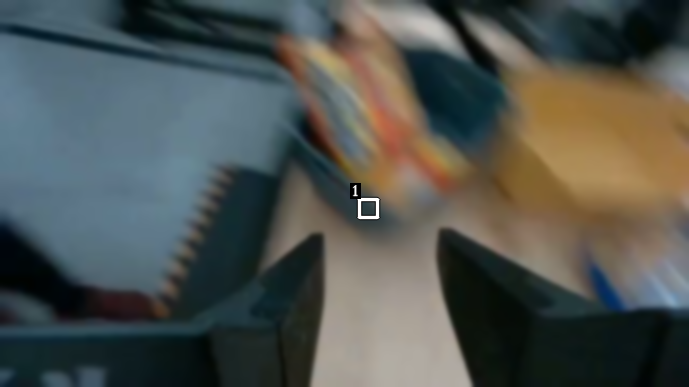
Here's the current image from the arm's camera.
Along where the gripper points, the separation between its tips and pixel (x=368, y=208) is 20.3 cm.
